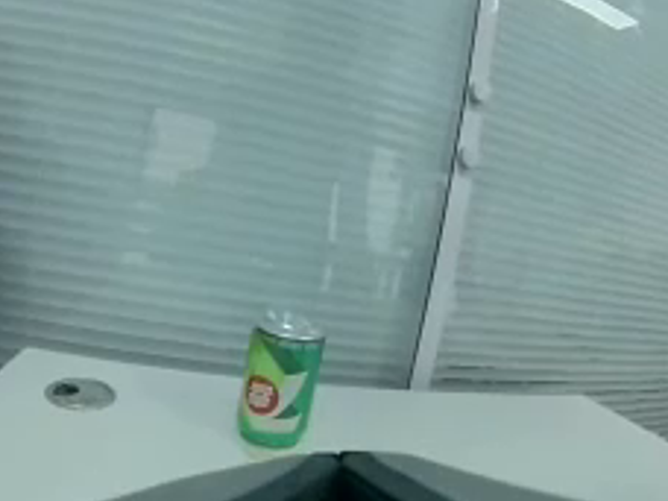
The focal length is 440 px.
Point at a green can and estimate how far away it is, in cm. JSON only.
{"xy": [279, 382], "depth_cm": 35.5}
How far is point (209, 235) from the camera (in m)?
0.545
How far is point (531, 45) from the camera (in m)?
0.633
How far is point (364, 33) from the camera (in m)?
0.566
